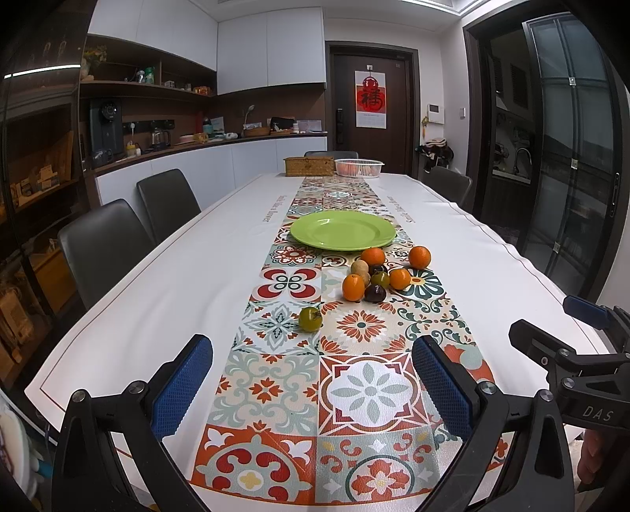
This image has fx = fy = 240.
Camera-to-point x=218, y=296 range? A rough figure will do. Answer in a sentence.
It's roughly 34 cm from the lens.
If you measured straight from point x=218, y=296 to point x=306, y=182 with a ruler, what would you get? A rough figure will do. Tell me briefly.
~84 cm
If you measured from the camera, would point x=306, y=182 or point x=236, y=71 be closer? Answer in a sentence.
Point x=306, y=182 sits closer.
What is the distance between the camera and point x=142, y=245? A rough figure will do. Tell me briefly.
78 cm or so.
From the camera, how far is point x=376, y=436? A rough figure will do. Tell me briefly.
16 cm or so.
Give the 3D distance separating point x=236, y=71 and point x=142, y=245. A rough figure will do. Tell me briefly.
Straight line: 191 cm.
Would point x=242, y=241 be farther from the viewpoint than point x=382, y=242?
yes
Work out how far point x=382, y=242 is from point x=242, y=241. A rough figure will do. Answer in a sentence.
It comes to 29 cm.
